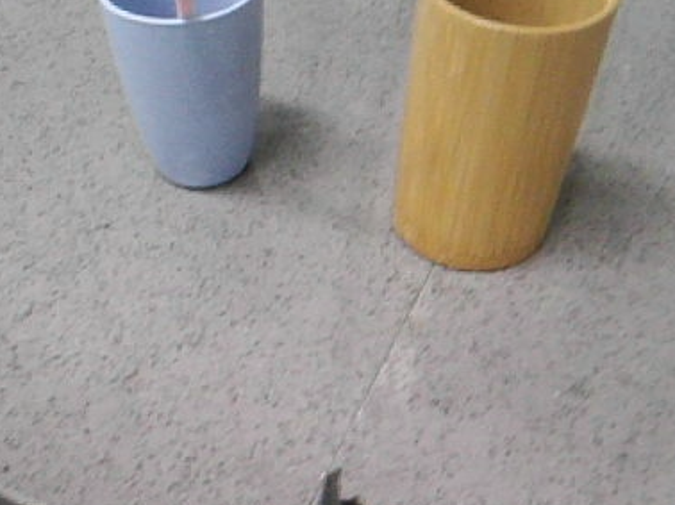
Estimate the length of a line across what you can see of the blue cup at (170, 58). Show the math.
Physical size ≈ 7.0 cm
Edges: (112, 56), (259, 61)
Size in the image = √((259 - 112)² + (61 - 56)²) = 147 px
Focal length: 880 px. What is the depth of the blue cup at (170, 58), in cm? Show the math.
Distance = focal length × physical size / size in the image = 880 × 7.0 / 147 = 41.9 cm
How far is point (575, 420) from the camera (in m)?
0.38
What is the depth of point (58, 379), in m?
0.40
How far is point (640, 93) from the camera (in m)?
0.54
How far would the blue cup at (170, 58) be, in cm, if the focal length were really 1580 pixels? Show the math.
Distance = focal length × physical size / size in the image = 1580 × 7.0 / 147 = 75.2 cm
